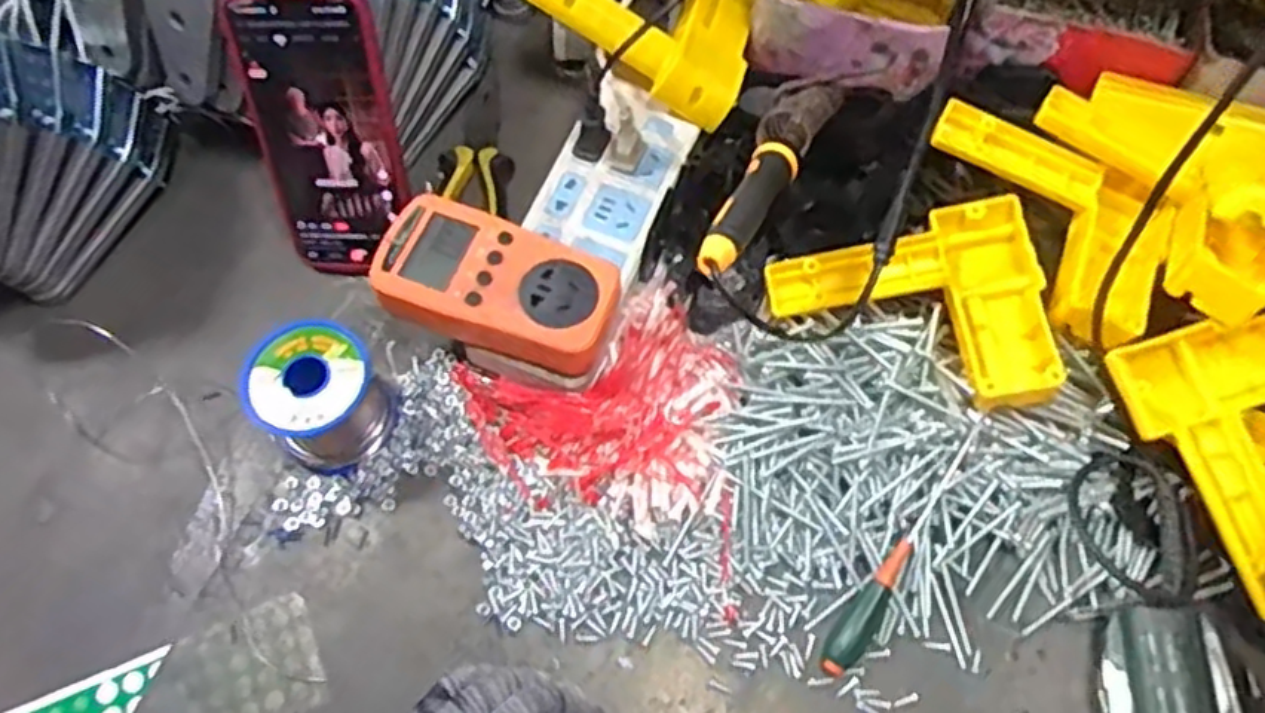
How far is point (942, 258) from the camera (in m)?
0.471
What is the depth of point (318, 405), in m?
0.458
